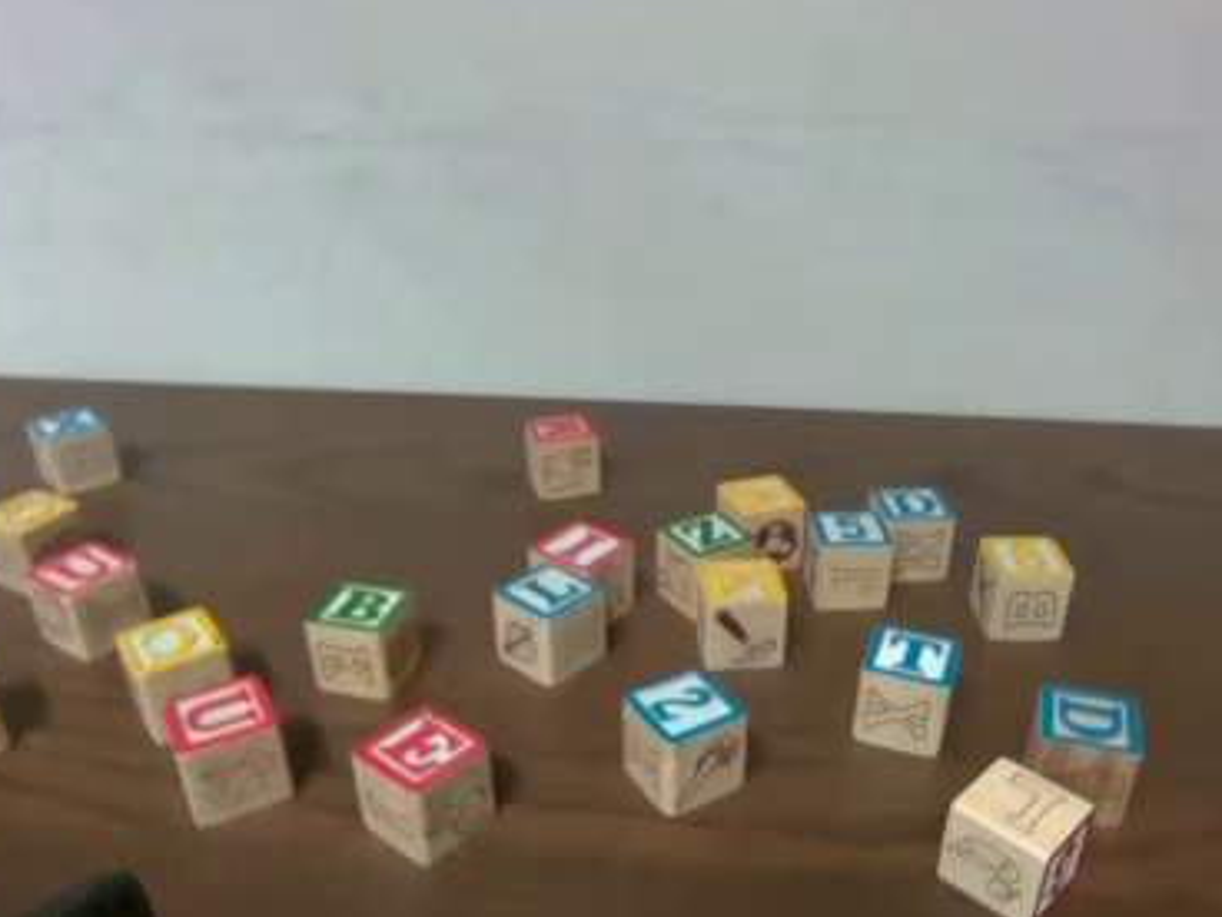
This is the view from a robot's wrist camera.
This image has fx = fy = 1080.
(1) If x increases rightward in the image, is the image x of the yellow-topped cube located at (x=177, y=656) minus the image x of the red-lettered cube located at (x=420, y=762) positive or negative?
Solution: negative
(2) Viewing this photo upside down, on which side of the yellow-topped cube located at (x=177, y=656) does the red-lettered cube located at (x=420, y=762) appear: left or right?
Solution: left
